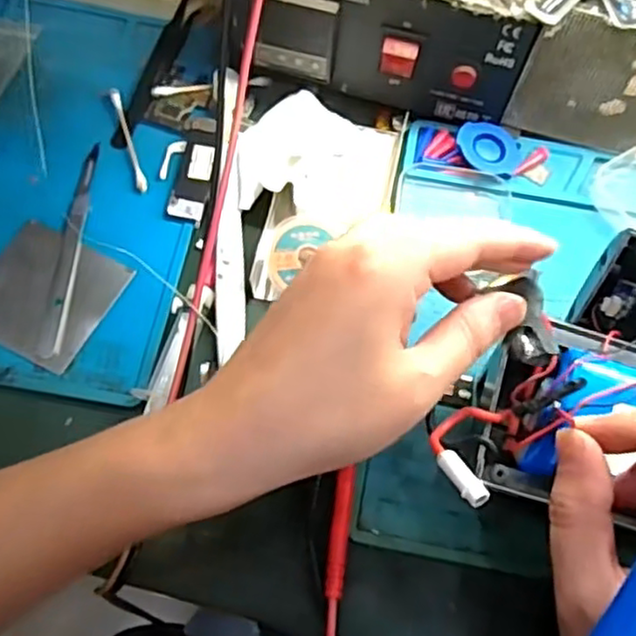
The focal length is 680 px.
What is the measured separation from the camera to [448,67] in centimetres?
37.5

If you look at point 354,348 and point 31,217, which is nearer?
point 354,348

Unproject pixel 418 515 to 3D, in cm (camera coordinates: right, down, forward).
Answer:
(4.7, 9.2, 31.3)

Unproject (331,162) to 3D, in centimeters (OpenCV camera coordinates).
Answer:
(0.8, -8.6, 38.8)

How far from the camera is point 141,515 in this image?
22.8cm

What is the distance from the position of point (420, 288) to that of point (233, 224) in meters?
0.15

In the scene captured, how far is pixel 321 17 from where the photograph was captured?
364 mm

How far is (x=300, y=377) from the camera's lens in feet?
0.75

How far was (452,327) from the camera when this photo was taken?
0.838 feet

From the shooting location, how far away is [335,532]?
29.8 centimetres

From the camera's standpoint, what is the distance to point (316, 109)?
1.325ft

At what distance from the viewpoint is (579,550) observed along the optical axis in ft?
0.76

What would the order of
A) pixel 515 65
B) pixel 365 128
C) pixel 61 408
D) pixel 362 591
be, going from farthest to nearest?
pixel 365 128 → pixel 515 65 → pixel 61 408 → pixel 362 591

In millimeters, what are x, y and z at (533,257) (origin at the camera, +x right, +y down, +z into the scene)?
(85, -24, 271)

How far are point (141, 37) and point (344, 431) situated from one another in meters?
0.30

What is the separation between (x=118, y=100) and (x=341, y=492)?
0.848 ft

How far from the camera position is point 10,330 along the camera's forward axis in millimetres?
340

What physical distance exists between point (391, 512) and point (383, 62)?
0.24m

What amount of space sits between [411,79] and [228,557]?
271mm

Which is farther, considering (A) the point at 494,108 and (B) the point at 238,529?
(A) the point at 494,108

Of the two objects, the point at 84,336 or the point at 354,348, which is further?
the point at 84,336

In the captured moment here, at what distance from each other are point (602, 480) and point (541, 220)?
18.5cm

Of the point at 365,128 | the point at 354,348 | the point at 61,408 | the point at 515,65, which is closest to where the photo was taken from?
the point at 354,348
